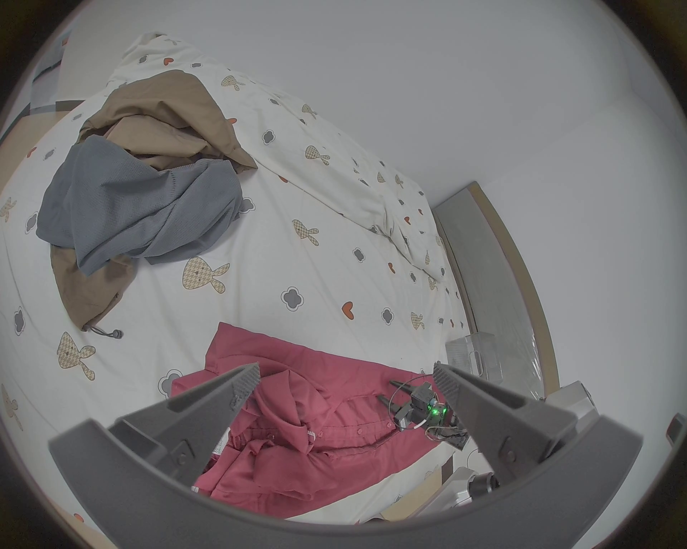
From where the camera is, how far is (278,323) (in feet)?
1.047

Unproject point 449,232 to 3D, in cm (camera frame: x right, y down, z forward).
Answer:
(77.0, -31.2, 121.3)

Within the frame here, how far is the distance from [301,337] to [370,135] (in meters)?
0.984

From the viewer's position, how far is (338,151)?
643 millimetres

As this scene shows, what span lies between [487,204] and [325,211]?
47.37 inches

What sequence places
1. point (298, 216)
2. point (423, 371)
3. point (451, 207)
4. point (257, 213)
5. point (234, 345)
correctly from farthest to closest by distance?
point (451, 207) > point (423, 371) > point (298, 216) > point (257, 213) > point (234, 345)

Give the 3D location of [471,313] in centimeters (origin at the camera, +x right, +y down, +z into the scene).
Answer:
(75.9, 22.6, 96.0)

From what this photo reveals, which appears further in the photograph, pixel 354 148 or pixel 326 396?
pixel 354 148

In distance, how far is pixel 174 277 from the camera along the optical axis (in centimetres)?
23.2

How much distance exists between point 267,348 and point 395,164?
3.707 feet

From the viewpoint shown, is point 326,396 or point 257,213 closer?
point 326,396

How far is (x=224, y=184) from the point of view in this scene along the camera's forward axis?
0.827ft

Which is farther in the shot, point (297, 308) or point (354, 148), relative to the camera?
point (354, 148)

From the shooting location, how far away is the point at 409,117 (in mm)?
723

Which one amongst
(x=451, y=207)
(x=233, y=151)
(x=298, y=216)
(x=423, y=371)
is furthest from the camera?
(x=451, y=207)

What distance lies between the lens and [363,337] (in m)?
0.428

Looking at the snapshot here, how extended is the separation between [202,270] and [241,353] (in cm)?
15.4

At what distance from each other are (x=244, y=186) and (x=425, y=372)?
2.401ft

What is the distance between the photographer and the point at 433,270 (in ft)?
2.497

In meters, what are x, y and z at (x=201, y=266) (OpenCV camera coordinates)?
(-0.240, -0.016, 0.269)

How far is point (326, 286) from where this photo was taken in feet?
1.385

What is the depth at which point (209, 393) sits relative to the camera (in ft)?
0.178

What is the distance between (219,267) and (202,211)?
0.101 meters
